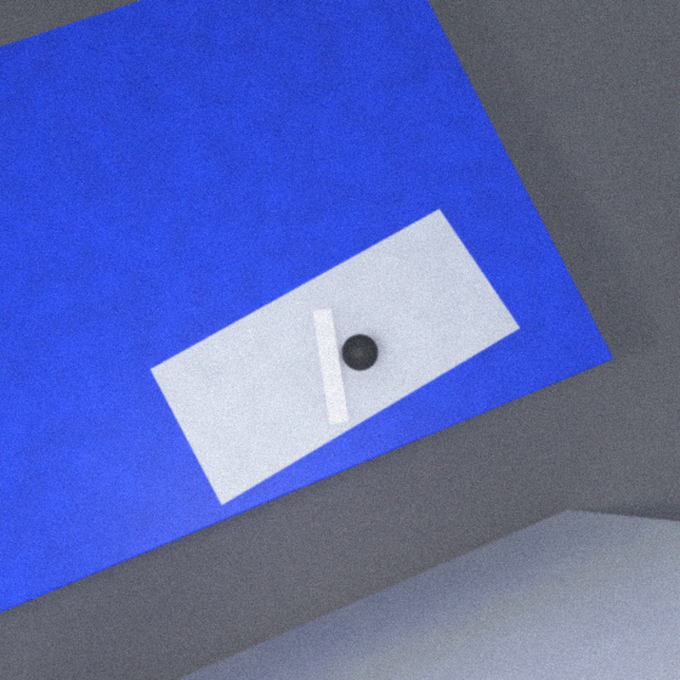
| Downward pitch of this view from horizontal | 77 deg |
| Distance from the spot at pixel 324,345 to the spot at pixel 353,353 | 81 millimeters |
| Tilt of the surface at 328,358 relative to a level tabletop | 0 deg |
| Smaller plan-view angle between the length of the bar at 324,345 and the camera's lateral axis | 81 deg |
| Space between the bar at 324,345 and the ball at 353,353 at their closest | 12 millimeters |
